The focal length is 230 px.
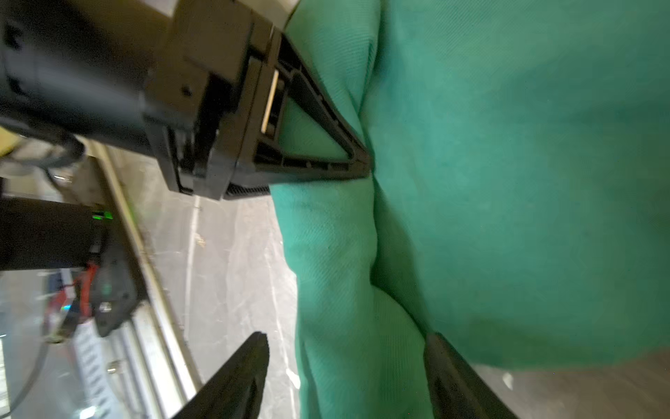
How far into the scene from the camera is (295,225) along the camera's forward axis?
0.371 feet

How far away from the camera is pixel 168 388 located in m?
0.21

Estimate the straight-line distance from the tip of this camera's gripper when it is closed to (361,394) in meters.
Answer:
0.02

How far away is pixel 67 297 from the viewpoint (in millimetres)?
259

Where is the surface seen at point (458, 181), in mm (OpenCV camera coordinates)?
(64, -14, 126)

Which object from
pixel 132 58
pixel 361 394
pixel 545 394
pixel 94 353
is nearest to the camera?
pixel 132 58

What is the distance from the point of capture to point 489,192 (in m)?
0.12

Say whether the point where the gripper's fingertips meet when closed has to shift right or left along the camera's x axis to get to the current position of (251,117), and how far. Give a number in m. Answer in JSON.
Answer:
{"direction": "left", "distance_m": 0.033}

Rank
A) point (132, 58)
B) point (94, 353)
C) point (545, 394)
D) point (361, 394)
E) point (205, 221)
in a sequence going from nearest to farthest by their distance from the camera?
point (132, 58) → point (361, 394) → point (545, 394) → point (205, 221) → point (94, 353)

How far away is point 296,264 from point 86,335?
1.071ft

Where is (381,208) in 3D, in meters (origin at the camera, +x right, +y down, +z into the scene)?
(0.026, -0.001, 0.143)

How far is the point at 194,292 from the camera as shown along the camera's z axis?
0.22 metres

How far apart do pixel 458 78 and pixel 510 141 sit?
0.04m

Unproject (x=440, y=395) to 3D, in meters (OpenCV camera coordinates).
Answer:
(0.035, 0.059, 0.080)

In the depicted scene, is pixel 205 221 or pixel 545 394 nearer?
pixel 545 394

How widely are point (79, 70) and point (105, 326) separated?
0.924 feet

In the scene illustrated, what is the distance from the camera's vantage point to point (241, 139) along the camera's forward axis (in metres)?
0.09

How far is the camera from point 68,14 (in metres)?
0.07

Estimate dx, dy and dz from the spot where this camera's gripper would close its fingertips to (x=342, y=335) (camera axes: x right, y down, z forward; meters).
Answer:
(0.001, 0.000, 0.006)

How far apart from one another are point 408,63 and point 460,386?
143 mm

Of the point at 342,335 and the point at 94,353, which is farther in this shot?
the point at 94,353

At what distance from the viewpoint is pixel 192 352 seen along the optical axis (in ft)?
0.69

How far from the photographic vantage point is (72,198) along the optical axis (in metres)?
0.29

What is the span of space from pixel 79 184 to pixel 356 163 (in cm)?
37.2

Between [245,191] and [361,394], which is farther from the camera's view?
[245,191]

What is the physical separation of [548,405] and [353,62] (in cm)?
19.2

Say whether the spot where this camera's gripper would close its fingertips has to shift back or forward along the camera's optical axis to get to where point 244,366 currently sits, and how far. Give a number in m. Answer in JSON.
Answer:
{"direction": "back", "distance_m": 0.018}
